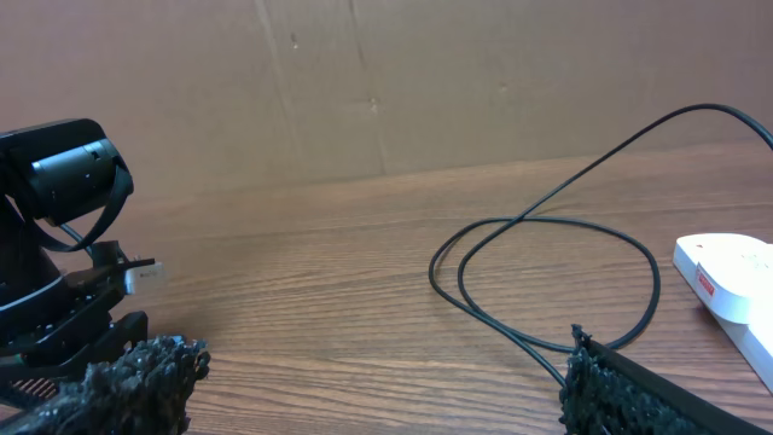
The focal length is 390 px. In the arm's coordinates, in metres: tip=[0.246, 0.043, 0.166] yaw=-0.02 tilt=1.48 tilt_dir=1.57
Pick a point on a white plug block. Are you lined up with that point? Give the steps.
White plug block: at (722, 261)
Spot straight below the gripper: below the picture
Gap right in the picture: about 0.222 m
Gap up in the picture: about 0.165 m
Picture right, in the arm's axes = (cos(yaw), sin(yaw)) = (cos(-0.02), sin(-0.02)) = (1.000, -0.020)
Picture up, in the arm's axes = (-sin(yaw), cos(yaw)) = (0.020, 1.000)
Move = gap right * picture right + gap up * picture up = 0.222 * (1.000, -0.020) + 0.165 * (0.020, 1.000) = (0.225, 0.161) m
New position = tip + move = (0.246, 0.043) + (0.225, 0.161) = (0.471, 0.204) m
Length of the move = sqrt(0.225^2 + 0.161^2) = 0.277 m
Lined up (within 0.02 m)? 0.277 >= 0.02, so no
